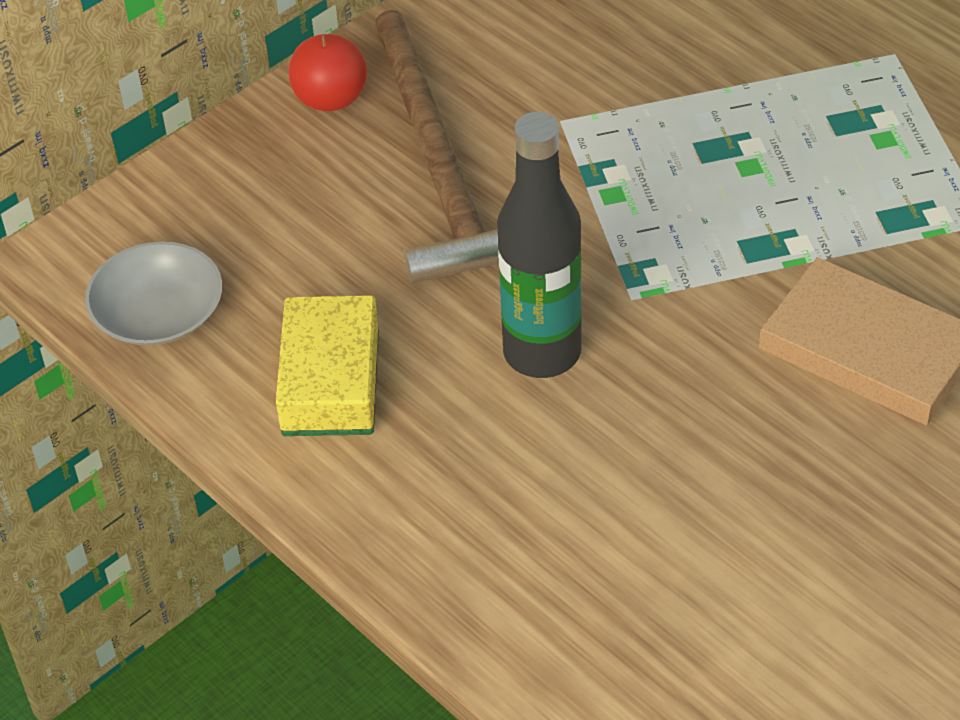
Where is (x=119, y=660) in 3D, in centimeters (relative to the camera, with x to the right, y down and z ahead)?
(-42.2, 35.2, 255.0)

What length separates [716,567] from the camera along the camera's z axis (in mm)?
1525

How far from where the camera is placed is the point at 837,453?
158.6 cm

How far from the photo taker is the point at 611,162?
1.79 m

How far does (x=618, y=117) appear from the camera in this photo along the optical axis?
5.985 ft

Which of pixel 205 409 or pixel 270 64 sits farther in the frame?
pixel 270 64

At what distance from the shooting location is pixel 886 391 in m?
1.60

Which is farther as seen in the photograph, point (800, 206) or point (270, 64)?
point (270, 64)

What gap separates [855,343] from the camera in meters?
1.62

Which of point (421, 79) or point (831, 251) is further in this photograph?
point (421, 79)

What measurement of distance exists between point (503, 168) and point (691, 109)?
17.1cm

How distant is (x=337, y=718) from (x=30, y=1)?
98.0cm

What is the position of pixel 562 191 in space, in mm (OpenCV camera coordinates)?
(58, -118, 1528)

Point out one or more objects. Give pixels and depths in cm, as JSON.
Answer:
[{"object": "hammer", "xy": [440, 165], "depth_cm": 176.0}, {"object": "bowl", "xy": [153, 293], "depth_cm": 170.9}]

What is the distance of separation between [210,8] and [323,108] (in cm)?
28.3

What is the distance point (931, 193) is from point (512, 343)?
1.252 ft

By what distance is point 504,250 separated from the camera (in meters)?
1.56

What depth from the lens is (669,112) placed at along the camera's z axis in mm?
1826
